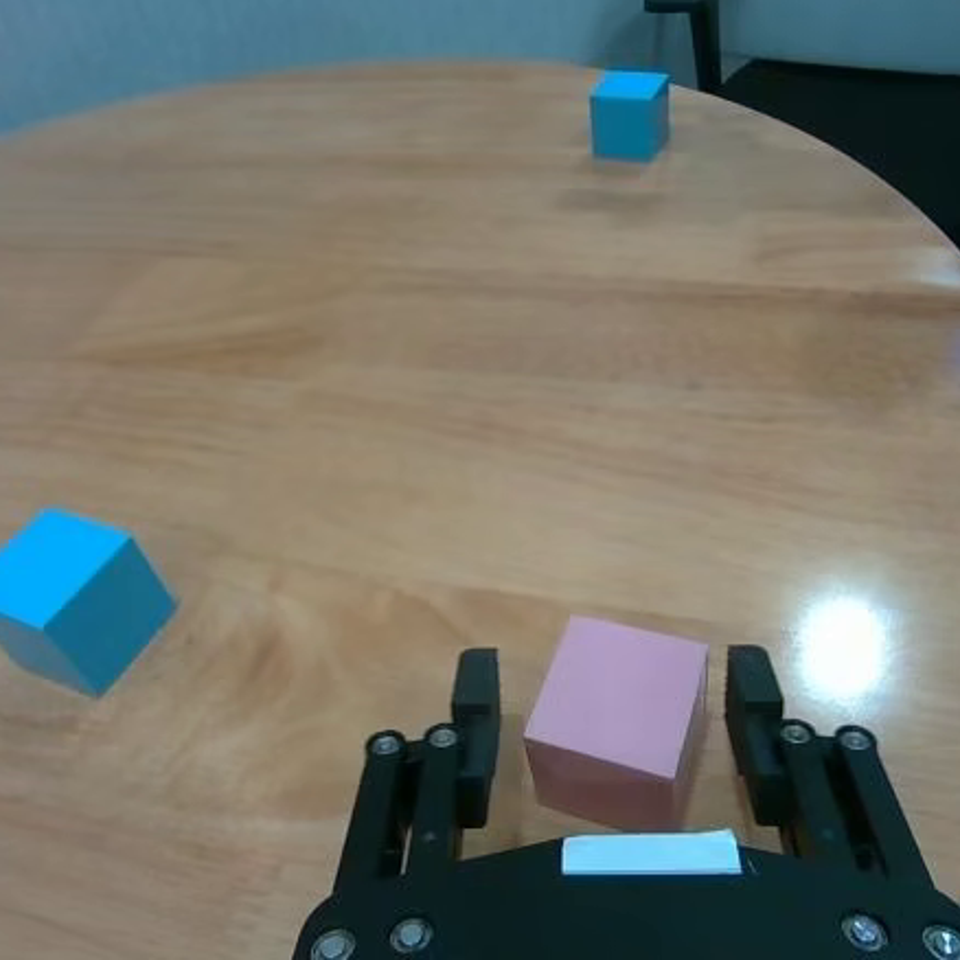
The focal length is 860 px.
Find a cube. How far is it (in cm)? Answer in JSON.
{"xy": [71, 597], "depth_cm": 19.9}
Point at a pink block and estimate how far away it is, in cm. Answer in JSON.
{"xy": [616, 728], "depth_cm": 16.4}
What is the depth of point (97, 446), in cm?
28.6
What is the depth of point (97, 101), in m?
0.58
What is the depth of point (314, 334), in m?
0.32
